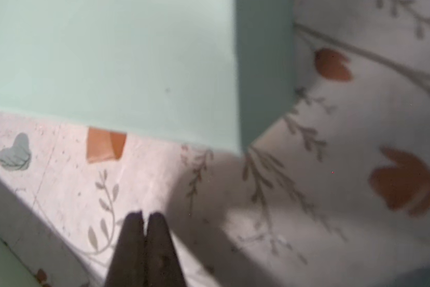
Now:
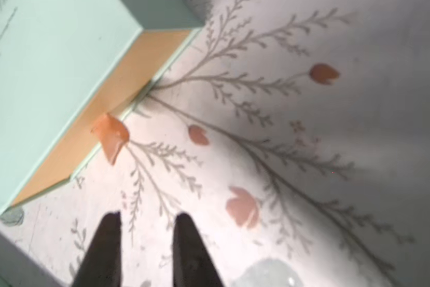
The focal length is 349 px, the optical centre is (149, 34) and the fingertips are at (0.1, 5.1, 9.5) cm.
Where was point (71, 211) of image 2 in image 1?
[99, 160]
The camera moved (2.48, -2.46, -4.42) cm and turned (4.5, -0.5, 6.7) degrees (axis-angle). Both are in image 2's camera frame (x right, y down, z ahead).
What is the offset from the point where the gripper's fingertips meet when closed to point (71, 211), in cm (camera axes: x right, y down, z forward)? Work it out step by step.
In image 1: (99, 160)
Lens distortion: small
Without the rotation = (99, 160) rotated by (-4.5, 0.5, -6.7) degrees = (118, 197)
Parallax in x = 118 - 71 = 47 px
Pixels from centre = 118 - 149 = -31 px
Depth = (focal length × move right - pixels from centre × move ahead) / parallax = (349 × 2.48 - (-31) × (-4.42)) / 47 = (865.52 - 137.02) / 47 = 728.5 / 47 = 15.5 cm
Right of the camera ≈ -3.5 cm
Down from the camera ≈ 7.3 cm
From the fingertips = (right, down, depth) - fingertips = (-3.5, 7.3, 15.5) - (0.1, 5.1, 9.5) = (-3.6, 2.2, 6.0) cm
Between the fingers? no
